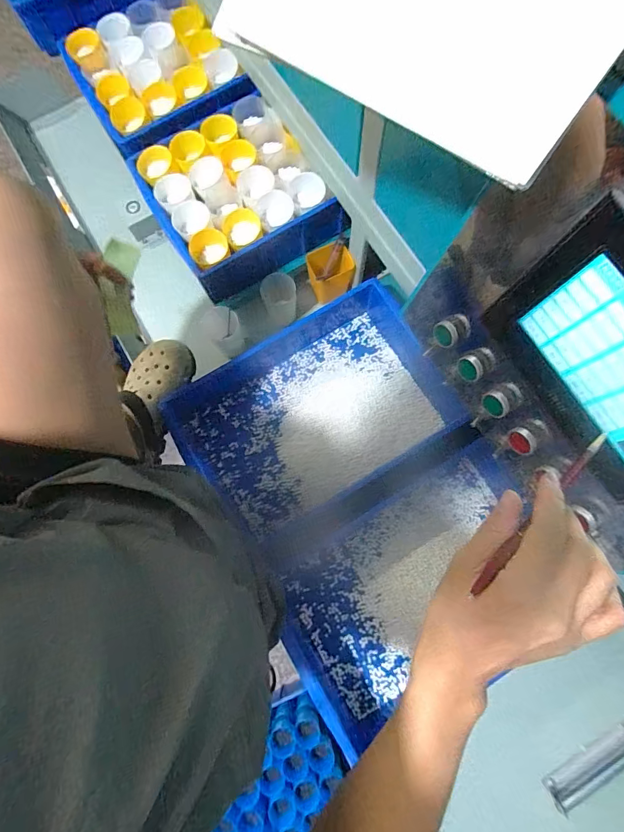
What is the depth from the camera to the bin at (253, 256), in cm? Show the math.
Opposite edges: (135, 159), (224, 303)
True size across the line of sight ≈ 30.2 cm
Size in pixels = sqrt((224 - 135)^2 + (303 - 159)^2) = 169 px
Focal length ≈ 390 px
Depth = focal length * true size / size in pixels = 390 * 30.2 / 169 = 69.7 cm
